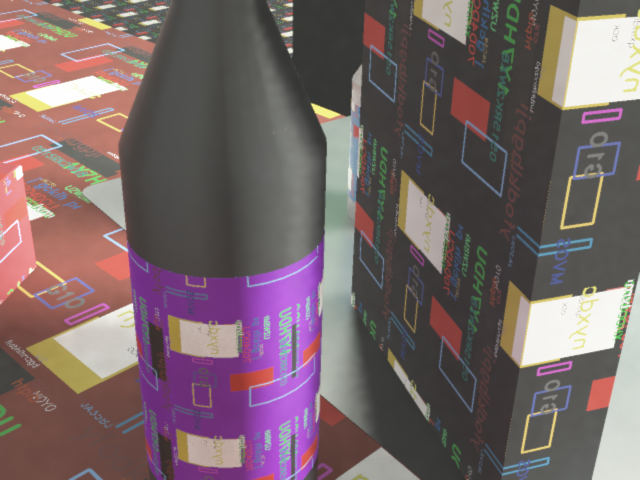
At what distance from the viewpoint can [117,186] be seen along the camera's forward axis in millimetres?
712

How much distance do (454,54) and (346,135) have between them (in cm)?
43.2

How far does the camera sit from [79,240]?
63.6 cm

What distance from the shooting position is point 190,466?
35.7 centimetres

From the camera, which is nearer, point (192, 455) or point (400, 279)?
point (192, 455)

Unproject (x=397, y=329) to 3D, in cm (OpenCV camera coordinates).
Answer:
(4.3, 5.0, 49.6)

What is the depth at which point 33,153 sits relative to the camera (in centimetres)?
76.7

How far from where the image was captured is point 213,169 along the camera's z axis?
11.53 inches

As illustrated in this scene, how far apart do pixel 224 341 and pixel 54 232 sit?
360 mm

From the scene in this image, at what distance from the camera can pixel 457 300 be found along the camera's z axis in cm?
41.6

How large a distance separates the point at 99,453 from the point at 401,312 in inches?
6.85

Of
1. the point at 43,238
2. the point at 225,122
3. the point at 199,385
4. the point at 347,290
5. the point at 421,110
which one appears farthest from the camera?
the point at 43,238

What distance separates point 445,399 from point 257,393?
0.455 feet

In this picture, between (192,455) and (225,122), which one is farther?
(192,455)

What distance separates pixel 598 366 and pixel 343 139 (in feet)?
1.51

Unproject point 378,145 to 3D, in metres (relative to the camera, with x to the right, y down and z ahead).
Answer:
(0.032, -0.052, 0.485)

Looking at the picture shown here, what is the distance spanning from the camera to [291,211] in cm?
31.0

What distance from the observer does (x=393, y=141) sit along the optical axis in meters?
0.46

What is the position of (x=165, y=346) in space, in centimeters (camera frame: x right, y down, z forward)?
(-5.8, 4.0, 33.3)

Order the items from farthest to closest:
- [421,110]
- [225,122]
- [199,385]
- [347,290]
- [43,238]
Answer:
[43,238]
[347,290]
[421,110]
[199,385]
[225,122]

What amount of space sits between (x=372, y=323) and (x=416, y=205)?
0.367 ft

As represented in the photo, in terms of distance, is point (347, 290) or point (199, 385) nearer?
point (199, 385)

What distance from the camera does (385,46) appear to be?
1.500ft
